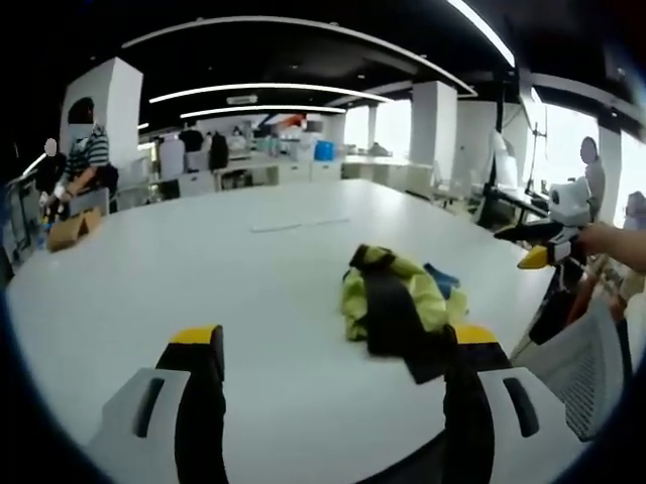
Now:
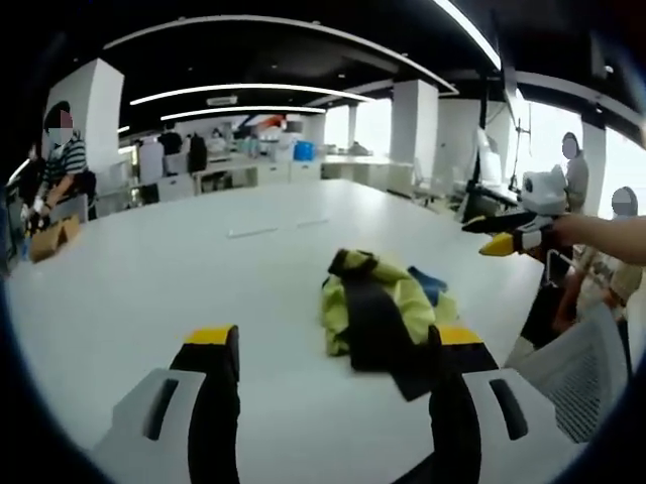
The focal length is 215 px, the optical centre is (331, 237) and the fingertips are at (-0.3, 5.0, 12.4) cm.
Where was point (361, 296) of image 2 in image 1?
[379, 288]
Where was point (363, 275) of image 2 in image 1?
[382, 269]
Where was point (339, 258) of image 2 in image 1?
[360, 253]
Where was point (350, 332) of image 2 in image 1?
[369, 319]
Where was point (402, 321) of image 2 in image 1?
[416, 311]
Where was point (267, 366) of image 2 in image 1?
[289, 350]
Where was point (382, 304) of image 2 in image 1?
[398, 295]
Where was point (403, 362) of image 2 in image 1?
[416, 348]
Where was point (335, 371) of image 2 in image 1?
[352, 355]
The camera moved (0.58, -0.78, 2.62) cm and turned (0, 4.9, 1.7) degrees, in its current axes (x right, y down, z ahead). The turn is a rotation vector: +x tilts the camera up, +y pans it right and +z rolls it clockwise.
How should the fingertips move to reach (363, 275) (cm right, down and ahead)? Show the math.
Match in image 1: (382, 269)
Lens distortion: small
Corrected for the turn = (382, 269) rotated by (0, -4.9, -1.7) degrees = (364, 267)
Parallax in y = 267 − 275 = -8 px, too small to triangulate
Depth by eye ≈ 32.4 cm
Right of the camera ≈ 5.0 cm
Down from the camera ≈ 5.8 cm
Offset = (right, down, depth) − fingertips = (5.0, 5.8, 32.4) − (-0.3, 5.0, 12.4) = (5.3, 0.8, 20.0) cm
Is that point where the fingertips would close? no
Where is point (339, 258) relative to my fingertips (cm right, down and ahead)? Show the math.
Match in image 1: (360, 253)
Lens distortion: small
Corrected for the turn = (360, 253) rotated by (0, -4.9, -1.7) degrees = (342, 252)
Parallax in y = 252 − 258 = -6 px, too small to triangulate
Depth by eye ≈ 34.1 cm
Right of the camera = (x − centre x) × depth ÷ focal length = (339 − 331) × 34.1 ÷ 215 = 1.3 cm
Down from the camera = (y − centre y) × depth ÷ focal length = (258 − 237) × 34.1 ÷ 215 = 3.3 cm
Offset = (right, down, depth) − fingertips = (1.3, 3.3, 34.1) − (-0.3, 5.0, 12.4) = (1.6, -1.7, 21.7) cm
Is that point where the fingertips would close? no
